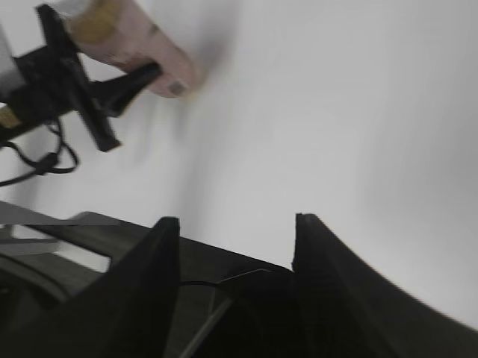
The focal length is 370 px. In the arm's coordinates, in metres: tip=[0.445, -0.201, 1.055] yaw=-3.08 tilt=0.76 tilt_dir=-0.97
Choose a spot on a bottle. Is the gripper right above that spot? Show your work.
Bottle: pixel (131, 41)
Spot straight below the gripper: (356, 240)
Error right in the picture ≈ -0.173 m
Error up in the picture ≈ 0.188 m
Picture right, in the arm's axes = (cos(yaw), sin(yaw)) = (cos(-3.08), sin(-3.08)) = (-0.998, -0.062)
Picture up, in the arm's axes = (-sin(yaw), cos(yaw)) = (0.062, -0.998)
Move = error right × picture right + error up × picture up = -0.173 × (-0.998, -0.062) + 0.188 × (0.062, -0.998) = (0.184, -0.177) m
Target = tip + move = (0.445, -0.201) + (0.184, -0.177) = (0.629, -0.378) m
Length of the move = √(0.184² + (-0.177)²) = 0.255 m
Lined up (within 0.02 m)? 0.255 ≥ 0.02, so no
